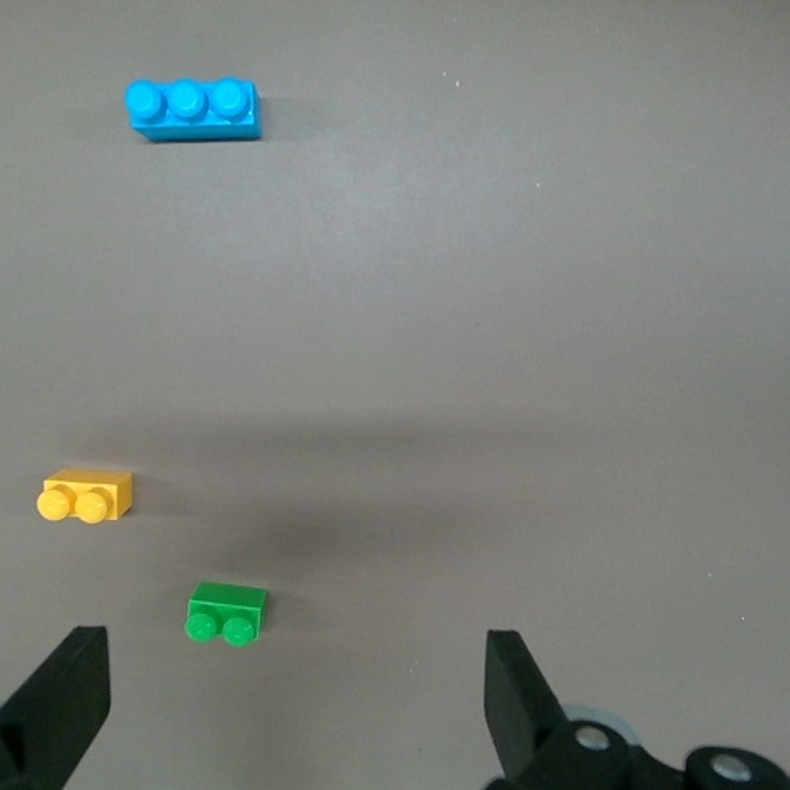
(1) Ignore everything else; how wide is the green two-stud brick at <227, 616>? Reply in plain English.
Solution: I'd put it at 63 millimetres.
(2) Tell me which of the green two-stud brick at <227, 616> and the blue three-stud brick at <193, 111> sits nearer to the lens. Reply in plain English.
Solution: Pretty sure it's the blue three-stud brick.
